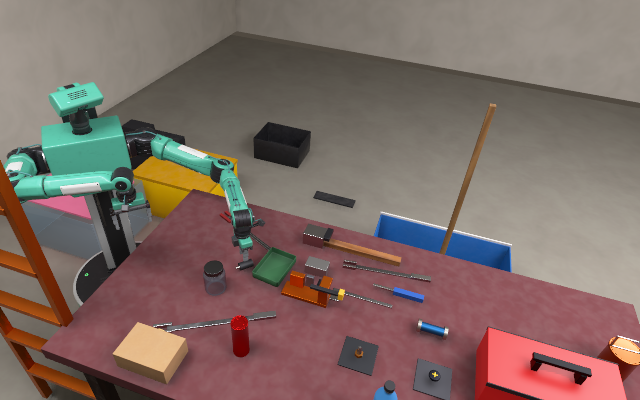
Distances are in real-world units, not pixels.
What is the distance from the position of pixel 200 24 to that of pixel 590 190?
16.968 ft

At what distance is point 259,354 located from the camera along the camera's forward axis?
5.272 feet

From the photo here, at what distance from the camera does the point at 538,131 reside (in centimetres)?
496.4

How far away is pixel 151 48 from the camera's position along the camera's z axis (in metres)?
5.114

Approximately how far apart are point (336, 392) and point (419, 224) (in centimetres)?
157.9

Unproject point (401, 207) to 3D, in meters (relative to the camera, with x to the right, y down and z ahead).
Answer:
(0.695, 0.064, 3.684)

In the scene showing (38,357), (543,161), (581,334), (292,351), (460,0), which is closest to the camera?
(292,351)

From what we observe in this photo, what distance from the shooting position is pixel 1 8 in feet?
10.911

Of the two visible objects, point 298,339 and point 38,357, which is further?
point 38,357

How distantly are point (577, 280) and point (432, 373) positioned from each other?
7.126 feet

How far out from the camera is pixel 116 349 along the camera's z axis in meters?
1.497

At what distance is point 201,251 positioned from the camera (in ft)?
6.556

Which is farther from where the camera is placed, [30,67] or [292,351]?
[30,67]

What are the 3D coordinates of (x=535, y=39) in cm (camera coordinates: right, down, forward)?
(287.9, -214.4, 577.3)

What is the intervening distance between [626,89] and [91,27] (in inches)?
256.65

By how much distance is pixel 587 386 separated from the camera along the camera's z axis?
1.432 m

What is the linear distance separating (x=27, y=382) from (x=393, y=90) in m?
4.779

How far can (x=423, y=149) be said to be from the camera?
4470mm

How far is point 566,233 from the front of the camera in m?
3.562

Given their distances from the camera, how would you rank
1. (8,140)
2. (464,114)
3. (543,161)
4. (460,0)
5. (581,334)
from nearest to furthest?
(581,334)
(8,140)
(543,161)
(464,114)
(460,0)

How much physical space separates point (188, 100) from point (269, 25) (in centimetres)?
252.5

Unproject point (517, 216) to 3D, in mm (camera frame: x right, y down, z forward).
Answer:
(1689, 141, 3696)

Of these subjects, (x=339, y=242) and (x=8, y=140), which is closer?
(x=339, y=242)
